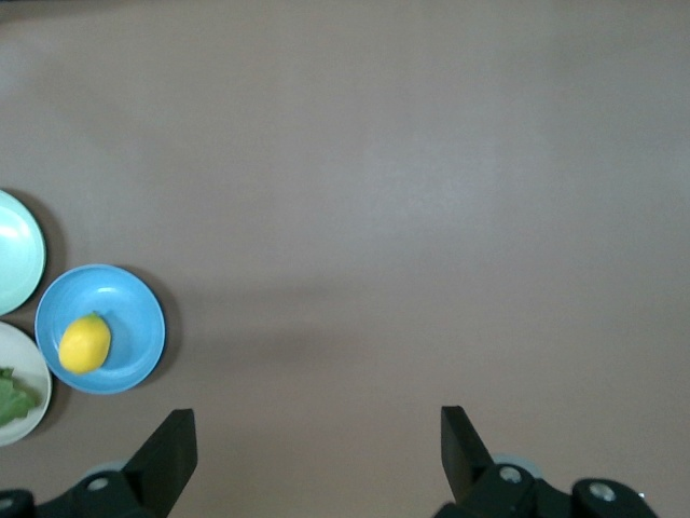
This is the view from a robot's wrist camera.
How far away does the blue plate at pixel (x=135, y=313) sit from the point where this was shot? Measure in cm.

Roughly 63.7 cm

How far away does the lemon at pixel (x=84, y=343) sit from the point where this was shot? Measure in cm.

Roughly 58.4 cm

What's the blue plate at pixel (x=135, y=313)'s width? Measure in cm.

Roughly 19.4 cm

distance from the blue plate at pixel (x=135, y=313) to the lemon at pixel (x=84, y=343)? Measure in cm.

Roughly 7.9 cm

